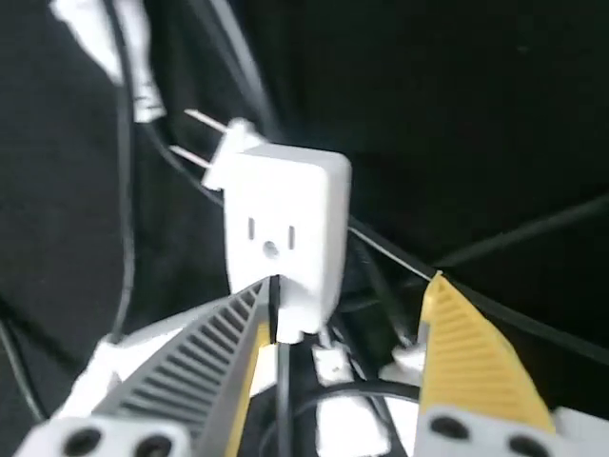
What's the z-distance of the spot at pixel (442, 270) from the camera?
14.1 cm
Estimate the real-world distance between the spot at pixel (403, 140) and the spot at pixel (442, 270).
4.4 cm
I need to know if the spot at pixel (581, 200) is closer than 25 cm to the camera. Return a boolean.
true
